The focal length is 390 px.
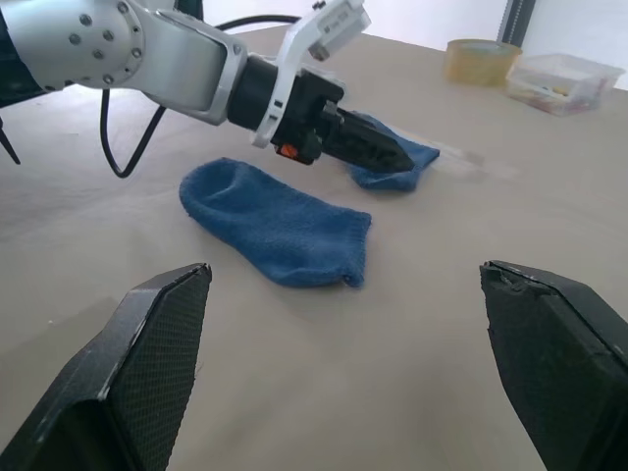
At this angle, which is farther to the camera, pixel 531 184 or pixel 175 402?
pixel 531 184

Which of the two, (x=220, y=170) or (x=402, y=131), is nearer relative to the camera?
(x=220, y=170)

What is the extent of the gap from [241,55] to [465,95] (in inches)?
15.90

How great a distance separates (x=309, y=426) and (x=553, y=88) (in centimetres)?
52.7

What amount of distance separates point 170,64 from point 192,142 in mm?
155

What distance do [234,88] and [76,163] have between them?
0.647 ft

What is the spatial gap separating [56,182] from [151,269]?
0.158m

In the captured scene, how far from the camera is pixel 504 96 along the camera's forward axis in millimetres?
543

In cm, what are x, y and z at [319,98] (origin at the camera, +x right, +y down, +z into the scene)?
(0.7, -9.7, 27.3)

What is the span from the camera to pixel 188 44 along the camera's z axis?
0.236 meters

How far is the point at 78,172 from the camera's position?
13.58 inches

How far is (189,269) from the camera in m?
0.092

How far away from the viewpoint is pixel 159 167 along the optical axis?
35.5cm

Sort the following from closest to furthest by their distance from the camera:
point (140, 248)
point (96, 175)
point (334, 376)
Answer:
point (334, 376)
point (140, 248)
point (96, 175)

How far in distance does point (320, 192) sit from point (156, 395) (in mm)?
269

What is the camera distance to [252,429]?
0.168m

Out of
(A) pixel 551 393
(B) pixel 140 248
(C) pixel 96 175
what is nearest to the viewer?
(A) pixel 551 393

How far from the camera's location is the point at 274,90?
257mm

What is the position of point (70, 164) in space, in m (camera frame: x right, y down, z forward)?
(-0.224, -0.067, 0.356)

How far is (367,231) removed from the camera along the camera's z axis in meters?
0.275

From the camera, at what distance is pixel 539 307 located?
73 mm

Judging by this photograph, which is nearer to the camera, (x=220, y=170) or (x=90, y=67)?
(x=90, y=67)

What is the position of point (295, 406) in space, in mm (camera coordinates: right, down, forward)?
(-7, 79, 178)
